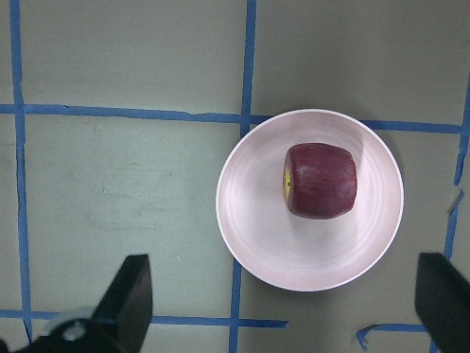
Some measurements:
<question>If you stood in front of the camera facing into its lens, which hand would be on the side of the apple @ (320, 171): left or right?
(A) right
(B) left</question>
<answer>B</answer>
<question>To shove the apple @ (320, 171) toward the middle of the image, which side of it do you press on, left or right?
(A) left
(B) right</question>
<answer>B</answer>
